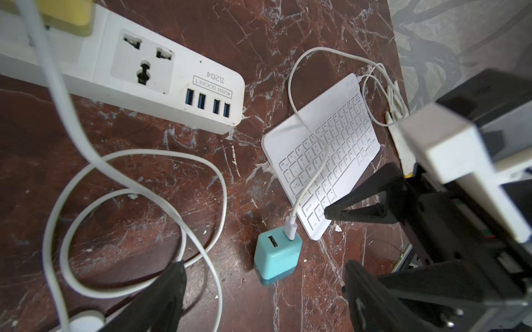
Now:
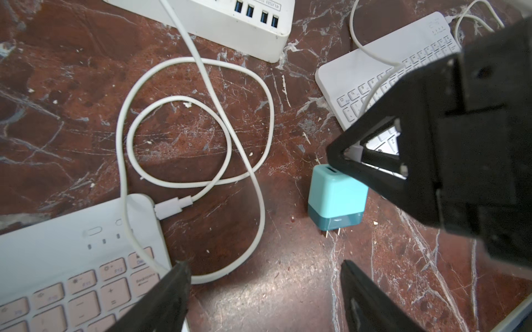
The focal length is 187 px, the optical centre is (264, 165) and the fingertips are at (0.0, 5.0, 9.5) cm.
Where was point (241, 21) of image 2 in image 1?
[192, 114]
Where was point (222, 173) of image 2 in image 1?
[181, 258]
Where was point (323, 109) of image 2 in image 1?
[268, 173]
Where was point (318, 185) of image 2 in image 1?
[261, 256]
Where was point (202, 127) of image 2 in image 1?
[152, 217]
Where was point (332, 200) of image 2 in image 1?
[271, 268]
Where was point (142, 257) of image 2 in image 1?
out of view
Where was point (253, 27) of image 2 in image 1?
[205, 118]
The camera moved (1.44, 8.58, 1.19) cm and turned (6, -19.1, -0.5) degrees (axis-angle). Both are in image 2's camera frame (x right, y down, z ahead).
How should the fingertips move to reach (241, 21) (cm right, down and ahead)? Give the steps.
Same point in image 1: (192, 114)
Lens distortion: small
Corrected for the turn = (192, 114) rotated by (-6, 19.1, 0.5) degrees = (259, 137)
Parallax in y = 137 − 21 = 116 px
Pixels from centre = 137 − 165 = -28 px
Depth = (focal length × move down − pixels from centre × move ahead) / parallax = (187 × 8.58 − (-28) × 1.19) / 116 = (1604.46 − (-33.32)) / 116 = 1637.78 / 116 = 14.1 cm
Right of the camera ≈ -1.7 cm
Down from the camera ≈ -10.2 cm
Offset = (right, down, depth) − fingertips = (-1.7, -10.2, 14.1) − (0.0, 5.0, 9.5) = (-1.7, -15.2, 4.6) cm
Would the fingertips close on that exact spot? no
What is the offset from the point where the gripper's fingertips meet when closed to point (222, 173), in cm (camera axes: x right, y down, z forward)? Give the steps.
Same point in image 1: (181, 258)
Lens distortion: small
Corrected for the turn = (181, 258) rotated by (-6, 19.1, 0.5) degrees = (245, 274)
Parallax in y = 274 − 173 = 101 px
Pixels from centre = 274 − 165 = 109 px
Depth = (focal length × move down − pixels from centre × move ahead) / parallax = (187 × 8.58 − 109 × 1.19) / 101 = (1604.46 − 129.71) / 101 = 1474.75 / 101 = 14.6 cm
Right of the camera = (x − centre x) × depth / focal length = (222 − 264) × 14.6 / 187 = -3.3 cm
Down from the camera = (y − centre y) × depth / focal length = (173 − 165) × 14.6 / 187 = 0.6 cm
Offset = (right, down, depth) − fingertips = (-3.3, 0.6, 14.6) − (0.0, 5.0, 9.5) = (-3.3, -4.4, 5.1) cm
Would the fingertips close on that exact spot? no
